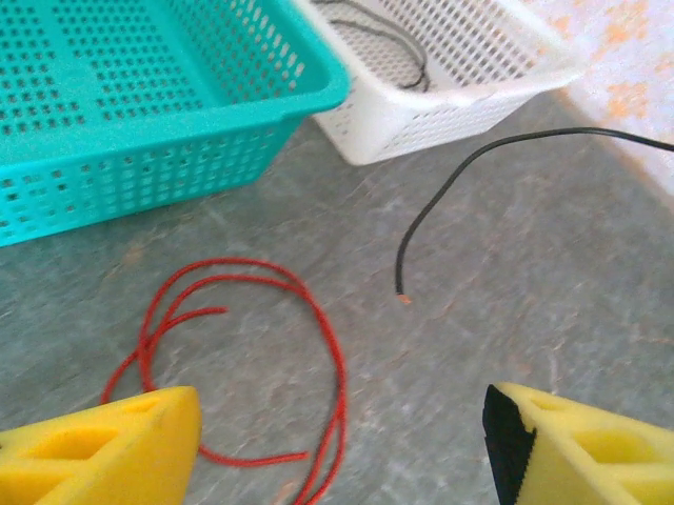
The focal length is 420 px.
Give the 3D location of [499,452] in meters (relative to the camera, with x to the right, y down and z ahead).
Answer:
(0.035, 0.041, 0.085)

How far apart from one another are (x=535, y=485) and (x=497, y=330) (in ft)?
0.866

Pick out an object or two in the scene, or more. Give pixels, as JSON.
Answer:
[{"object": "black cable", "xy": [417, 222]}, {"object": "red cable", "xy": [337, 363]}]

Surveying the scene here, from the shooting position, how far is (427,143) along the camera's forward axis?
0.379 m

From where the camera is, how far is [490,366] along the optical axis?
298 mm

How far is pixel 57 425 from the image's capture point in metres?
0.073

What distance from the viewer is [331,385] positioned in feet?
0.842

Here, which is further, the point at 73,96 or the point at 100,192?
the point at 73,96

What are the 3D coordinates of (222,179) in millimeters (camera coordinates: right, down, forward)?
(-75, -51, 285)

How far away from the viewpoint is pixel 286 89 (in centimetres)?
28.5

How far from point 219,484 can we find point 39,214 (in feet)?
0.564

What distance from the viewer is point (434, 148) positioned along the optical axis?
0.417m

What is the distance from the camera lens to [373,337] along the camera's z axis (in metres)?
0.283

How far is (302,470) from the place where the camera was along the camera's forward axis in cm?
22.6

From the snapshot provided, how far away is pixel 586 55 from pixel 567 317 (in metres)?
0.422

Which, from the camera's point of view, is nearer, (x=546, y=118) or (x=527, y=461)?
(x=527, y=461)

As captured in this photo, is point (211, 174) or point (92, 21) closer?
point (211, 174)

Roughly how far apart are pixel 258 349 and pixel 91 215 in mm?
130
